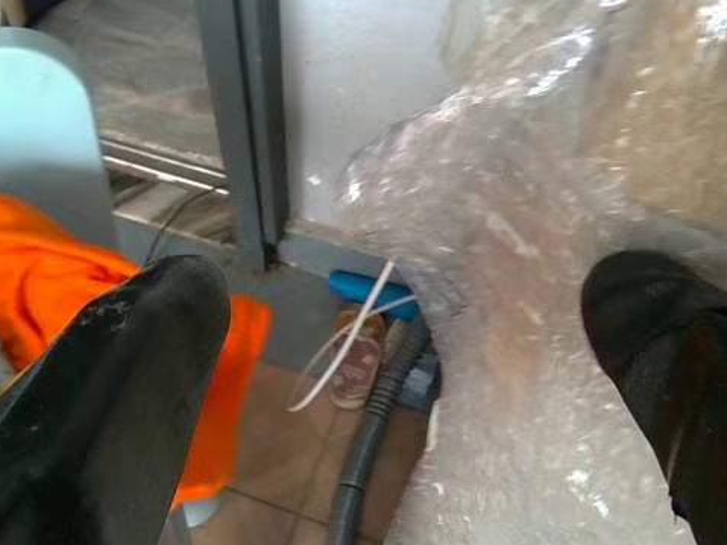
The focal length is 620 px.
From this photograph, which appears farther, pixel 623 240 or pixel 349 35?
pixel 349 35

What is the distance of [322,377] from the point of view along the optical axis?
0.902 m

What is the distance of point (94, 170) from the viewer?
35.8 centimetres

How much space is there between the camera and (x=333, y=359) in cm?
91.2

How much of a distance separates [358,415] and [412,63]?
0.473 metres

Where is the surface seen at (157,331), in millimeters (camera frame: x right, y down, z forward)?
(-24, 7, 75)

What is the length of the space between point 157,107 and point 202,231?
0.303 m

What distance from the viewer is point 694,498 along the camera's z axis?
75 millimetres

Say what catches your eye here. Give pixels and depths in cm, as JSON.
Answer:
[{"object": "orange cloth", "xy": [29, 269], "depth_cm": 27.0}, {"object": "grey hose", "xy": [361, 468], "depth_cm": 81.2}]

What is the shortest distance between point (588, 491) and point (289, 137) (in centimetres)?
74.6

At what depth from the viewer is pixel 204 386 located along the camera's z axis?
9.6cm

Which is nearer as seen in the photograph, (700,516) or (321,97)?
(700,516)

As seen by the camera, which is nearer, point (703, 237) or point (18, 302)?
point (703, 237)

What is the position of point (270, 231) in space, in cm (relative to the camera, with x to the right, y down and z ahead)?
(-13.6, -6.0, 92.0)

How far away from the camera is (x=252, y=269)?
38.66 inches

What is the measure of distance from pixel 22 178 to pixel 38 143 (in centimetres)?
2.2

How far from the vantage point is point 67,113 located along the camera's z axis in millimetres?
333

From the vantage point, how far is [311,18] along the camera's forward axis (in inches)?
27.67
